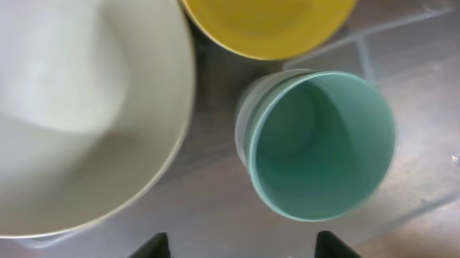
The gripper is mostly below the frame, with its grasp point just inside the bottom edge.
(1) How far is the yellow bowl located at 268,16 beyond where the jaws currently end, along the gripper axis? Roughly is fine. Use a full sentence.
Solution: The forward offset of the yellow bowl located at 268,16 from the gripper's fingertips along the gripper's pointing direction is 0.17 m.
(2) How far must the end effector travel sideways and vertically to aim directly at the yellow bowl located at 268,16? Roughly is fine. Use a full sentence.
Solution: In its own frame, the gripper should go toward the yellow bowl located at 268,16 by 0.02 m right and 0.06 m up.
(3) Forward gap along the gripper's axis between gripper tips and the green cup located at 315,145? Roughly is fine. Use a full sentence.
Solution: The green cup located at 315,145 lies ahead of the gripper tips, along the gripper axis, by 0.13 m.
(4) how far is the green cup located at 315,145 off the gripper centerline, left or right? Roughly is fine. Use a full sentence.
Solution: In the left-right direction, the green cup located at 315,145 is displaced from the claw by 0.05 m right.
